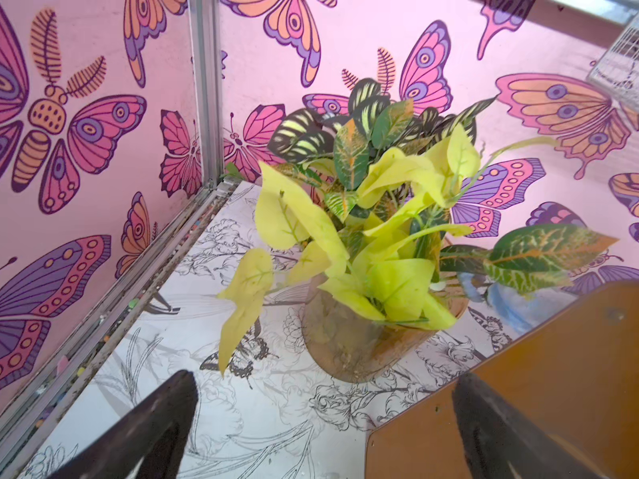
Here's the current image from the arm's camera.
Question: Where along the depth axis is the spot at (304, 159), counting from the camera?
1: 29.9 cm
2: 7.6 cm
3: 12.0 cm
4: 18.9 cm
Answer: 1

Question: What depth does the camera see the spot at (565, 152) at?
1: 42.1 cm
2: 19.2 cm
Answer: 1

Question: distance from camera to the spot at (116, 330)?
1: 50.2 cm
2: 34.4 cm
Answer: 2

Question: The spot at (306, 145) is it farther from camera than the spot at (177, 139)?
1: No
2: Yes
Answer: 1

